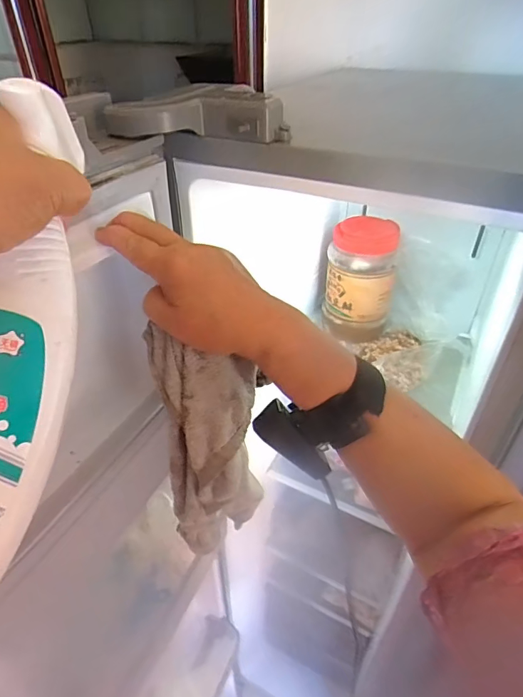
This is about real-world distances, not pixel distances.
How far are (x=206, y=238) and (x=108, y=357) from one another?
1.906 ft

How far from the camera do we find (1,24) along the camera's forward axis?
1.554 m

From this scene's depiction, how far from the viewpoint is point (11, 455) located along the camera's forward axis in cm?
19.5

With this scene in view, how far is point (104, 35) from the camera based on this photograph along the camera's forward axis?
1721mm

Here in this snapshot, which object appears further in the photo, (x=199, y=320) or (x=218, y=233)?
(x=218, y=233)

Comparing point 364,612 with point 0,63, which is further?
point 0,63

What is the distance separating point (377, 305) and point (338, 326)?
0.081m

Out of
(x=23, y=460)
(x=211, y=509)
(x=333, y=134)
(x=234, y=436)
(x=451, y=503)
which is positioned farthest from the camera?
(x=333, y=134)

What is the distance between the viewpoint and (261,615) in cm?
149.3

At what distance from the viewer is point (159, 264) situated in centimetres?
31.4

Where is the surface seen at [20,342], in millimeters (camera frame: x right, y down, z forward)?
(-113, -3, 205)

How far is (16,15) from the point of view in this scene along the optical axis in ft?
4.463

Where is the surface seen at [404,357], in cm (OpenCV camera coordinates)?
(25.5, 1.6, 78.6)

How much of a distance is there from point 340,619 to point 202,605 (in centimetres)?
44.7

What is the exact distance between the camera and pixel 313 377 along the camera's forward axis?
30.5 cm

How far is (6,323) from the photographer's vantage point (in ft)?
0.671

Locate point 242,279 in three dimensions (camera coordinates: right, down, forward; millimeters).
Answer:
(-14, -51, 323)

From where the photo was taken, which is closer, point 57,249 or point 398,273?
point 57,249

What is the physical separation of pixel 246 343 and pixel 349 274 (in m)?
0.481

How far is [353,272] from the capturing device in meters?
0.744

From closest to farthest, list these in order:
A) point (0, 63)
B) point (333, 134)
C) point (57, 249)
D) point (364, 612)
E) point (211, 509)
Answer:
point (57, 249) → point (211, 509) → point (333, 134) → point (364, 612) → point (0, 63)

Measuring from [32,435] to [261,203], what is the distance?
0.769m

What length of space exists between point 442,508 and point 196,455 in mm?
198
